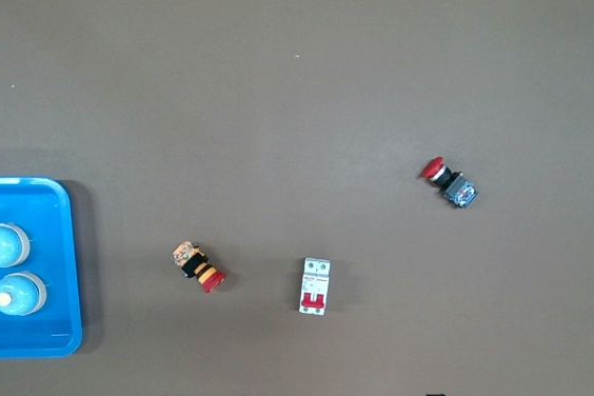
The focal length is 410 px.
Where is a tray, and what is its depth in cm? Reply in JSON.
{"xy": [56, 264], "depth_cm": 60.7}
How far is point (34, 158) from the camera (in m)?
0.59
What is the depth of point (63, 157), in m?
0.59
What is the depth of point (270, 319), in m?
0.63
